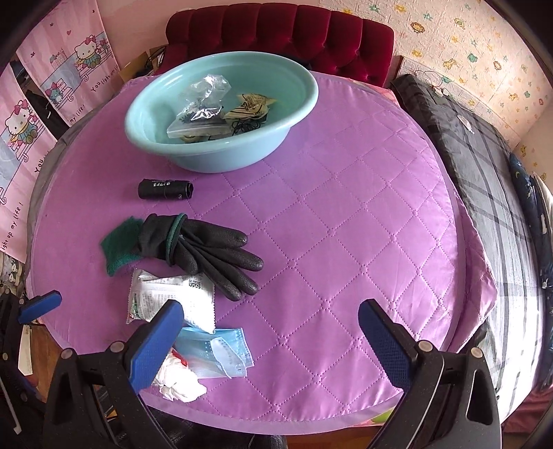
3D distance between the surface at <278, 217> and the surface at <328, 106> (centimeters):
25.9
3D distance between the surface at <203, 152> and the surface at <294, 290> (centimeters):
17.1
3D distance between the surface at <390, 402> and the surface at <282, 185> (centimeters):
32.4
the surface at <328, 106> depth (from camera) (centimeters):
33.7
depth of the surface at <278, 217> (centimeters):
25.8
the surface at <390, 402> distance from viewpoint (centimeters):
17.7
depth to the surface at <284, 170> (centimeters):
28.3
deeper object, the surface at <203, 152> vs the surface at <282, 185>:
surface at <282, 185>
